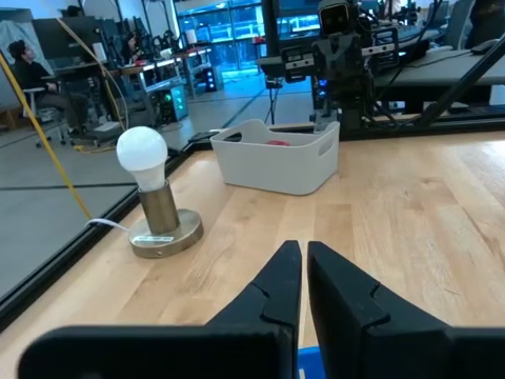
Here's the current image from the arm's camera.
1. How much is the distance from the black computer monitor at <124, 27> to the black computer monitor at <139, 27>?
18.4cm
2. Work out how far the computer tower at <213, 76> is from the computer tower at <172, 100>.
84.1cm
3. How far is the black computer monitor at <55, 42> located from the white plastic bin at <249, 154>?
383.5cm
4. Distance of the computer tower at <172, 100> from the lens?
421.9cm
